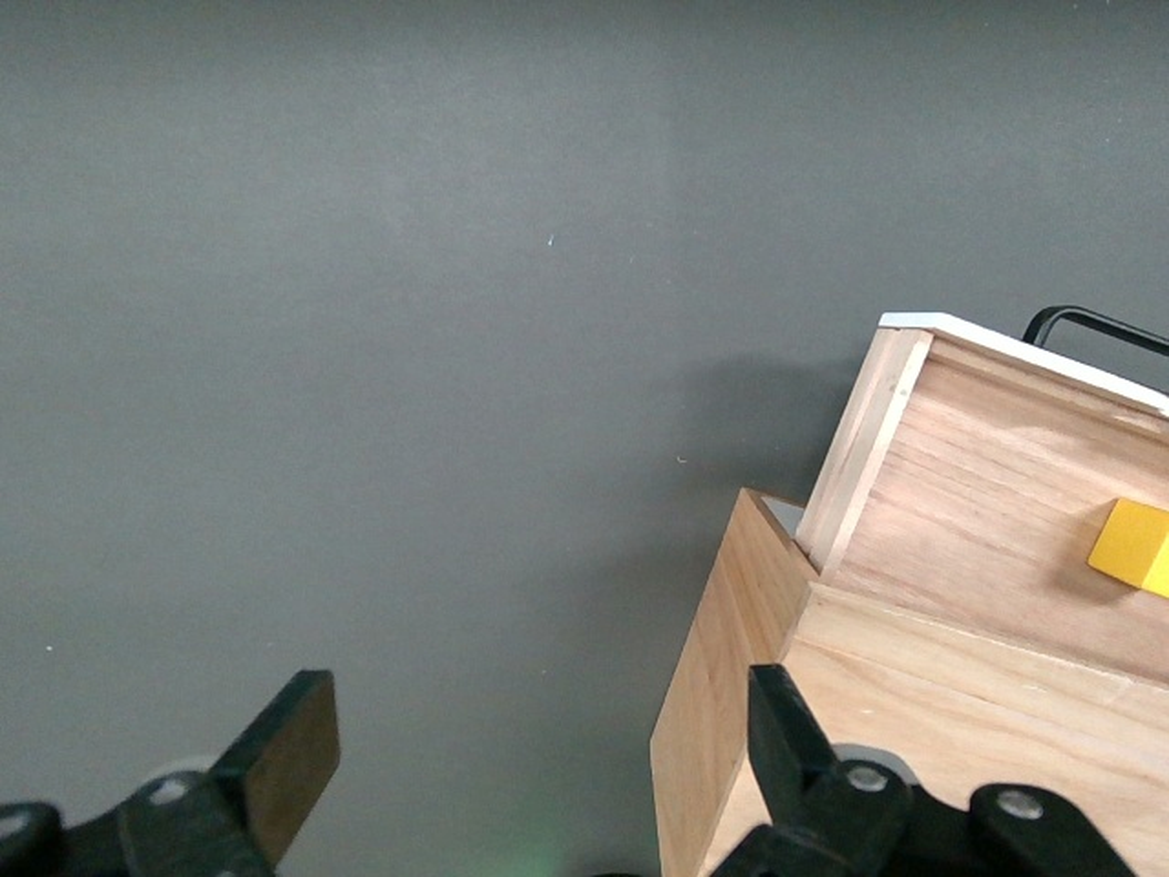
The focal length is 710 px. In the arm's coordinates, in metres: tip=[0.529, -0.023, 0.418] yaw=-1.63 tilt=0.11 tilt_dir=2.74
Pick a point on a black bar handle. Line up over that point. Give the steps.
Black bar handle: pixel (1078, 315)
Going straight down, the gripper lands at: (596, 424)
Gap right in the picture ≈ 0.294 m
Gap up in the picture ≈ 0.085 m
Picture right, in the arm's axes = (cos(yaw), sin(yaw)) = (cos(-1.63), sin(-1.63)) = (-0.059, -0.998)
Picture up, in the arm's axes = (-sin(yaw), cos(yaw)) = (0.998, -0.059)
Move = gap right × picture right + gap up × picture up = 0.294 × (-0.059, -0.998) + 0.085 × (0.998, -0.059) = (0.067, -0.298) m
Target = tip + move = (0.529, -0.023) + (0.067, -0.298) = (0.596, -0.321) m
Length of the move = √(0.067² + (-0.298)²) = 0.305 m
Lined up to begin with (within 0.02 m)? 0.305 ≥ 0.02, so no
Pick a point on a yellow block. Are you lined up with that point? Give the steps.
Yellow block: pixel (1129, 552)
Going straight down, the gripper lands at: (596, 424)
Gap right in the picture ≈ 0.333 m
Gap up in the picture ≈ -0.060 m
Picture right, in the arm's axes = (cos(yaw), sin(yaw)) = (cos(-1.63), sin(-1.63)) = (-0.059, -0.998)
Picture up, in the arm's axes = (-sin(yaw), cos(yaw)) = (0.998, -0.059)
Move = gap right × picture right + gap up × picture up = 0.333 × (-0.059, -0.998) + (-0.060) × (0.998, -0.059) = (-0.080, -0.329) m
Target = tip + move = (0.529, -0.023) + (-0.080, -0.329) = (0.449, -0.352) m
Length of the move = √((-0.080)² + (-0.329)²) = 0.339 m
Lined up (within 0.02 m)? 0.339 ≥ 0.02, so no
